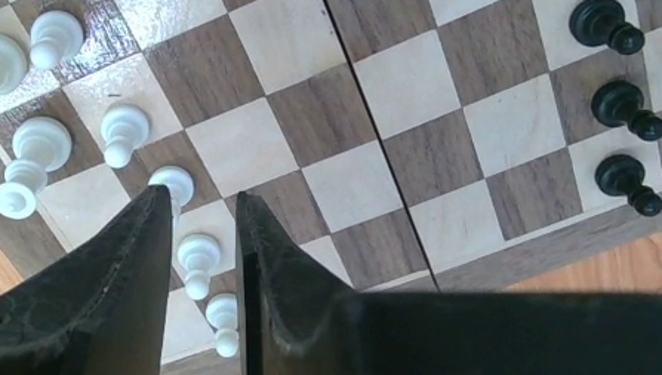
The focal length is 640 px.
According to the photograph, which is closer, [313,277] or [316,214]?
[313,277]

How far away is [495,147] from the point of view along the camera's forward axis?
231 millimetres

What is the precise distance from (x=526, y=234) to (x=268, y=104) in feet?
0.368

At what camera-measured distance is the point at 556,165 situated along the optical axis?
23.9cm

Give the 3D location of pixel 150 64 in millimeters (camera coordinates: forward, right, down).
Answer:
(194, -57, -39)

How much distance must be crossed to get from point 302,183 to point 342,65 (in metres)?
0.045

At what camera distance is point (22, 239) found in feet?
0.730

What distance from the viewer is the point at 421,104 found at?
21.7 cm

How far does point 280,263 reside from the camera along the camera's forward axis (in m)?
0.097

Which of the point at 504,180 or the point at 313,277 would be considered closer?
the point at 313,277

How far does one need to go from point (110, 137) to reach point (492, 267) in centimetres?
15.3

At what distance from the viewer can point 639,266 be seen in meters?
0.308

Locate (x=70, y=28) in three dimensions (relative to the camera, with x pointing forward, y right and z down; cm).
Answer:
(17.9, -7.8, -4.7)

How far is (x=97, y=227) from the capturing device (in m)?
0.224

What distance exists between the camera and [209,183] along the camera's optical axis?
221mm

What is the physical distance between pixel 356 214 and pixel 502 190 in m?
0.053

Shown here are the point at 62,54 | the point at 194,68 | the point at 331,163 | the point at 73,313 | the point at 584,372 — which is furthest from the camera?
the point at 331,163

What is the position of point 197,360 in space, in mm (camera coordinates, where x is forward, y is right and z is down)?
(267, -56, 72)

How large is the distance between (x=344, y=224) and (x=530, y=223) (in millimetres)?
69

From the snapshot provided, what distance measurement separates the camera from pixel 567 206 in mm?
250

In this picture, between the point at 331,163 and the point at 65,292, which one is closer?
the point at 65,292

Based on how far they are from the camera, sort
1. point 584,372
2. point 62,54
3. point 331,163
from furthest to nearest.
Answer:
point 331,163, point 62,54, point 584,372

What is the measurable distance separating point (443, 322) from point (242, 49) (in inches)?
6.78
